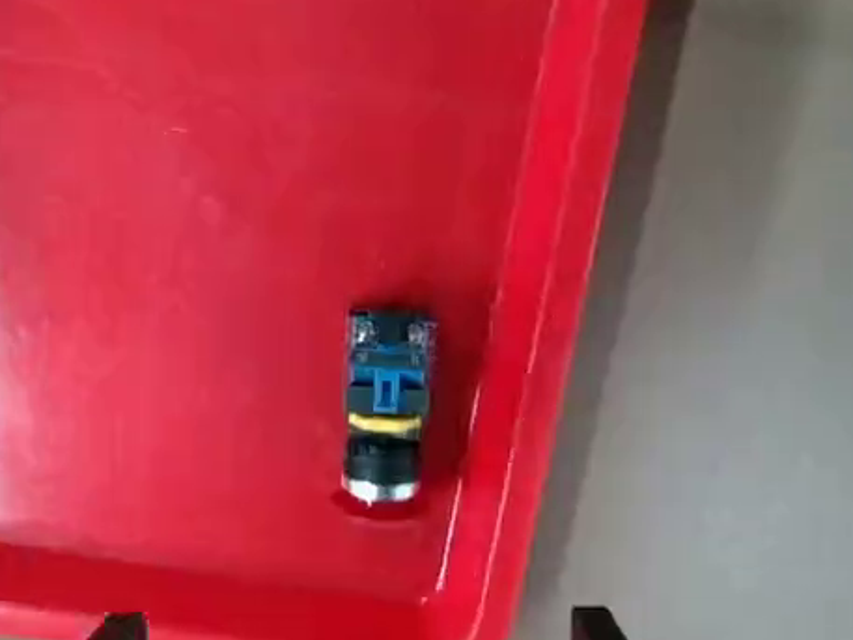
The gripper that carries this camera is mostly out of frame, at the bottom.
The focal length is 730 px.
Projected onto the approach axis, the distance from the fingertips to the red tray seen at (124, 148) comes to 11.7 centimeters.
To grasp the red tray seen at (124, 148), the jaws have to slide left.
